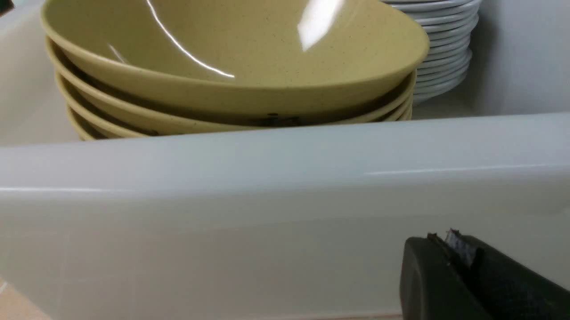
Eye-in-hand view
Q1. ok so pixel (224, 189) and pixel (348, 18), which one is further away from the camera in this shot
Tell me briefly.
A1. Of pixel (224, 189) and pixel (348, 18), the one sitting further away is pixel (348, 18).

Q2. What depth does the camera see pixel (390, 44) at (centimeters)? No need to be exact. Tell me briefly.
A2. The estimated depth of pixel (390, 44) from the camera is 26 centimetres.

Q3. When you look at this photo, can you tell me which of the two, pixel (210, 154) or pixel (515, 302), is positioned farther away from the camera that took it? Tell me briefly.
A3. Ranking pixel (210, 154) and pixel (515, 302) by depth, the farther comes out as pixel (210, 154).

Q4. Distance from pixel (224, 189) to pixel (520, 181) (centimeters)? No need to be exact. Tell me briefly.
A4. Straight-line distance, pixel (520, 181) to pixel (224, 189): 9 centimetres.

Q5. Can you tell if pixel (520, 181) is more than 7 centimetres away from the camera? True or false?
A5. True

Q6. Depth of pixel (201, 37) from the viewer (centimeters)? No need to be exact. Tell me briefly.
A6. In this image, the depth of pixel (201, 37) is roughly 31 centimetres.

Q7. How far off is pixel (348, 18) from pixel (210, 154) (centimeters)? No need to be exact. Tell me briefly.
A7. Taking depth into account, pixel (210, 154) and pixel (348, 18) are 21 centimetres apart.

